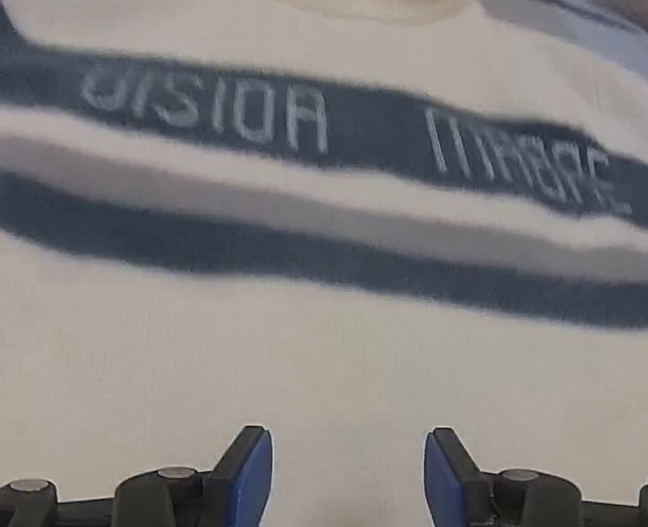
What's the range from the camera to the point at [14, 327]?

The depth is 208 mm.

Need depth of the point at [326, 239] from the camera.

It's about 286 mm away.

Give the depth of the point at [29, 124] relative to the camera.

Close to 278 mm.

